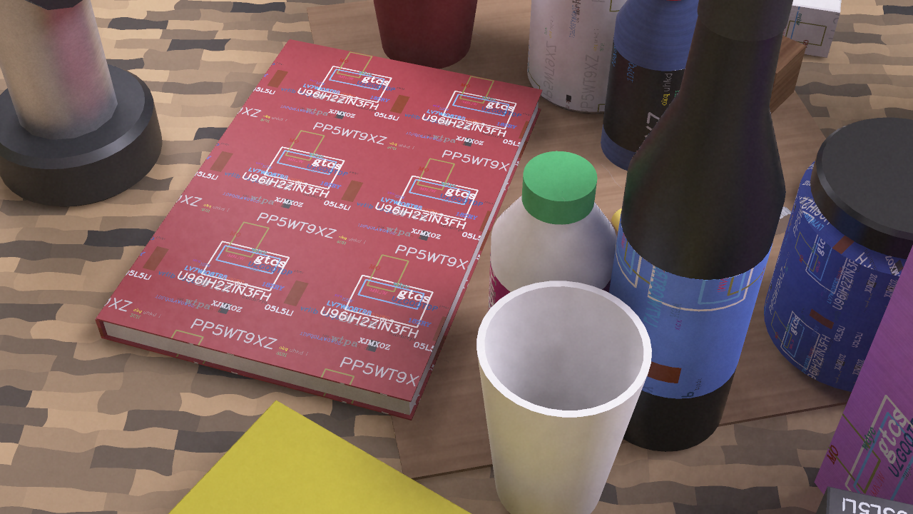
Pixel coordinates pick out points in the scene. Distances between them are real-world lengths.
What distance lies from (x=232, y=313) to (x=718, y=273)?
0.787 ft

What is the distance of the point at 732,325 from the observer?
18.47 inches

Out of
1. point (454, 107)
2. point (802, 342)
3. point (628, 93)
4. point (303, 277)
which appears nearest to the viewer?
point (802, 342)

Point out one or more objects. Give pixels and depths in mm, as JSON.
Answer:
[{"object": "bottle", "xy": [702, 221], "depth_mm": 424}]

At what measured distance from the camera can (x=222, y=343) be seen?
1.799 ft

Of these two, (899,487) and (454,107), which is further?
(454,107)

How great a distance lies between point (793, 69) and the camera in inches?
26.82

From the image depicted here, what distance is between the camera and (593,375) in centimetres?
49.1

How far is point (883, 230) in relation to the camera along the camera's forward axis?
1.564 ft

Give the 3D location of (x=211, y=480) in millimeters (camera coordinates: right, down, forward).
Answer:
(-99, 90, 473)

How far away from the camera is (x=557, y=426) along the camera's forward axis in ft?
1.41

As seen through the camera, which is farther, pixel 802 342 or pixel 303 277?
pixel 303 277

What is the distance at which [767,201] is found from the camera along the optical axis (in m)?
0.43

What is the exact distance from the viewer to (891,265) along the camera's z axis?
0.48 m

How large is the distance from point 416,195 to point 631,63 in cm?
13.1

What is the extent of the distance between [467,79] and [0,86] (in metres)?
0.28

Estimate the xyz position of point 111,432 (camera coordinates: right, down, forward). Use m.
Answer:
(-0.158, 0.080, 0.534)

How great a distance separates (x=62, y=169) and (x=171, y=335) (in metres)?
0.12
